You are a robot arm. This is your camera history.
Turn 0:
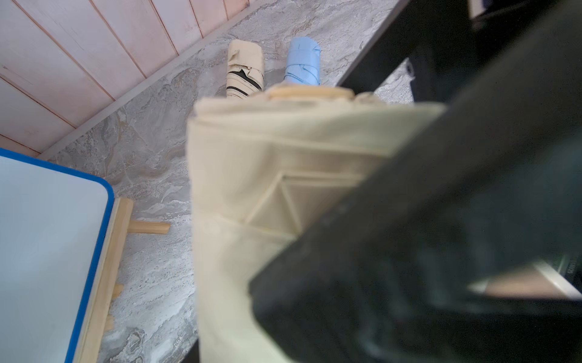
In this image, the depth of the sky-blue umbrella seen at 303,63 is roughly 35 centimetres.
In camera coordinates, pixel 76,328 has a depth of 18 centimetres.
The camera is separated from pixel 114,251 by 21 centimetres.
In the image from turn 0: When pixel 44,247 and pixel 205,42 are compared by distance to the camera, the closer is pixel 44,247.
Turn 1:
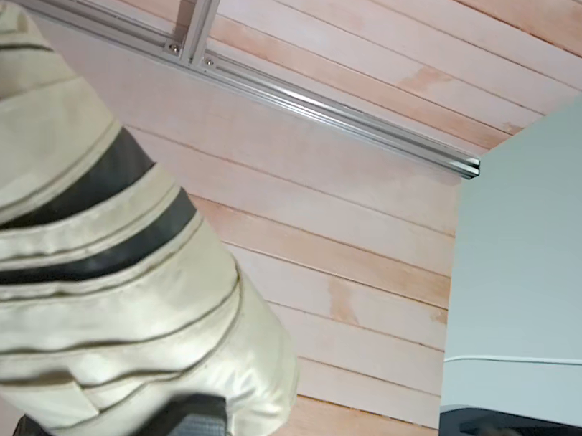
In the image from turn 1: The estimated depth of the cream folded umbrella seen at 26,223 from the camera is 10 centimetres.
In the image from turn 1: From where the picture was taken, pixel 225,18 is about 67 centimetres away.
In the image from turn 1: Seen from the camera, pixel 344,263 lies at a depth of 81 centimetres.
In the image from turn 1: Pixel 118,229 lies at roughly 11 centimetres from the camera.
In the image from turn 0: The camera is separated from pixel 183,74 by 37 centimetres.
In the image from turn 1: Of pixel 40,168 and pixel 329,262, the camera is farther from pixel 329,262.
